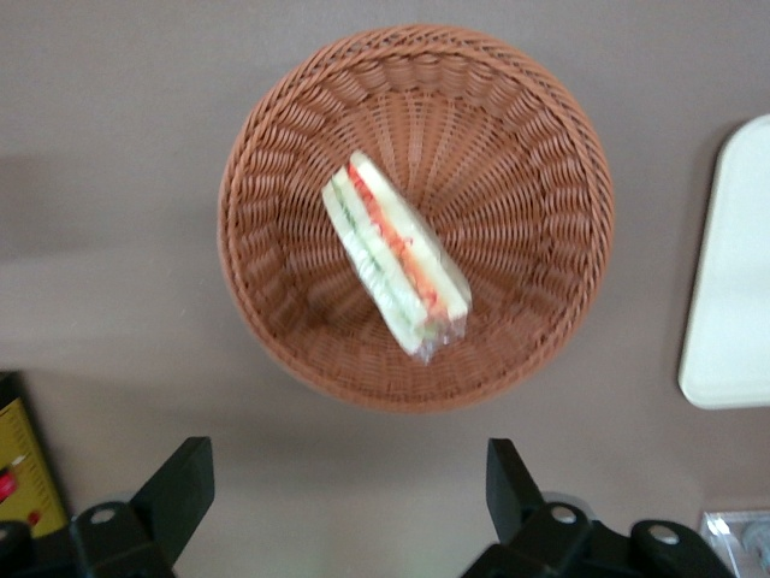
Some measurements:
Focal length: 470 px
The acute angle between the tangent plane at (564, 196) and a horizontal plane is 64°.
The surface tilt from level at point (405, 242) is 43°.
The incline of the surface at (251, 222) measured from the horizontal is 63°.
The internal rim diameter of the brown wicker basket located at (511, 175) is 27.4 cm.
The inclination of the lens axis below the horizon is 70°.
